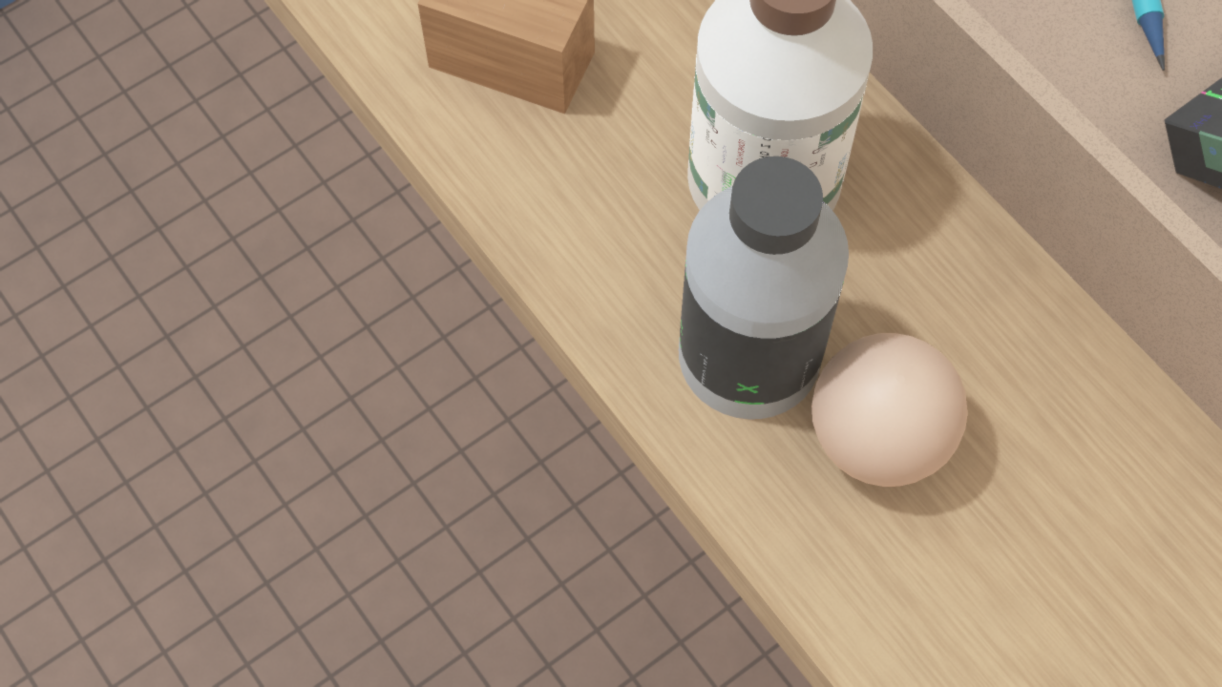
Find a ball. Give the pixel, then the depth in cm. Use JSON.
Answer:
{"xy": [889, 409], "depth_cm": 61.2}

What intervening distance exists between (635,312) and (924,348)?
122 mm

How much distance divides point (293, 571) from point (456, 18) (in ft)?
3.09

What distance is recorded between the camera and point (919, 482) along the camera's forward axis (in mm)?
658

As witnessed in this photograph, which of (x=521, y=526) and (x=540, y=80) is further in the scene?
(x=521, y=526)

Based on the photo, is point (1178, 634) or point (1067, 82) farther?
point (1067, 82)

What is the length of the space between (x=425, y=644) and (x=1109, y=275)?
965 millimetres

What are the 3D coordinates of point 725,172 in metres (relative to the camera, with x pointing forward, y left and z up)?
(0.662, -0.044, 0.066)

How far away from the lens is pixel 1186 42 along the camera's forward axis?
0.74 metres

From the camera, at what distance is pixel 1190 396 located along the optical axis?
67.2 centimetres

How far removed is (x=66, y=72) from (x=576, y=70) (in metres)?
1.19

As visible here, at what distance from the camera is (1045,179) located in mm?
668

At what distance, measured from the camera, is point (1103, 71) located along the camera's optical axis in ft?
2.40

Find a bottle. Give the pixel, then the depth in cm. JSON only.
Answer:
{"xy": [761, 290], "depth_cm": 58.3}

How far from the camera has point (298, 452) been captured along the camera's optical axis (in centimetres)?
159.3

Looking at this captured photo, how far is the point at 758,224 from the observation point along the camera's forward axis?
22.14 inches

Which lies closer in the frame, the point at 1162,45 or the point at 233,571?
the point at 1162,45

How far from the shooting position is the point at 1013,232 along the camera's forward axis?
0.70m

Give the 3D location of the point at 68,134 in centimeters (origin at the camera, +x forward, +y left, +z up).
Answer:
(173.5, 54.4, 21.0)
